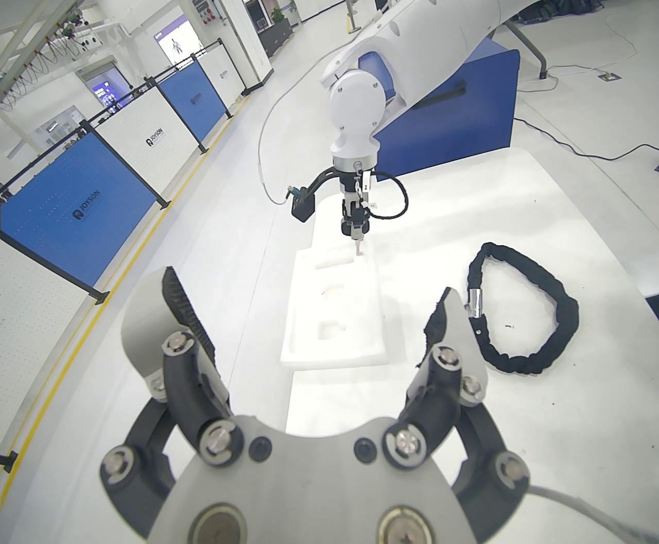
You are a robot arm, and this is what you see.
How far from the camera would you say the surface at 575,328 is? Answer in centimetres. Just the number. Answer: 33.6
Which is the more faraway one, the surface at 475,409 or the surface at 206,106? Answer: surface at 206,106
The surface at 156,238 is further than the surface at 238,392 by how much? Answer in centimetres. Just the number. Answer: 153.2
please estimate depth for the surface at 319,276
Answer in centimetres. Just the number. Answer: 57.8
